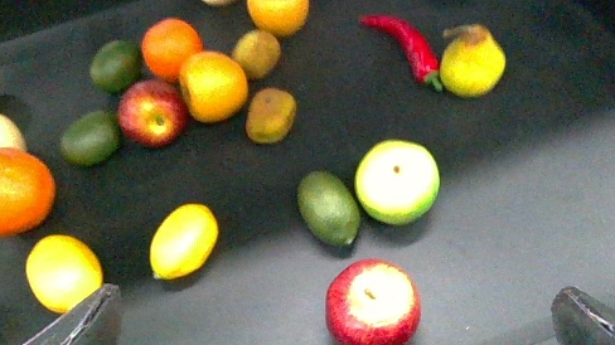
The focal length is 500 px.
Along where the gripper points, the separation between its tips and the green avocado-like fruit is 351 mm.
Measured sideways from the fingers, the position of the lemon is 117 mm left.
The left/right gap between the gripper fingers and the red apple at 373,307 measures 58 mm right.
Laterally, the green apple at 397,181 lies away from the gripper tips by 95 mm right.
From the look of it, the red apple at 373,307 is 413 mm from the camera.
Moving straight along its axis, the tool tip reaches the level of the lemon after 336 mm.
